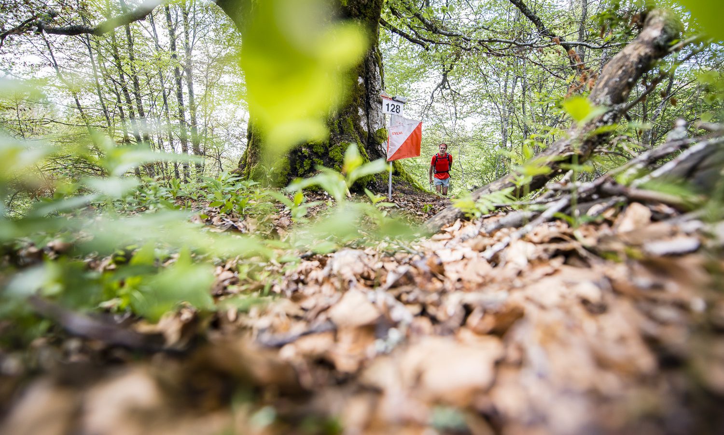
<question>Which is the more faraway one, the rotting log at [599, 96] or the point at [700, 3]? Reply in plain English.</question>
<answer>Out of the rotting log at [599, 96] and the point at [700, 3], the one further from the camera is the rotting log at [599, 96].</answer>
<question>Which is the more faraway one, the point at [277, 79] or the point at [118, 346]? Reply in plain English.</question>
<answer>Out of the point at [277, 79] and the point at [118, 346], the one further from the camera is the point at [118, 346].</answer>
<question>What's the depth of the point at [377, 325] in this frame? Report lengths in inches. Reply in plain English.</question>
<answer>The point at [377, 325] has a depth from the camera of 40.6 in.</answer>
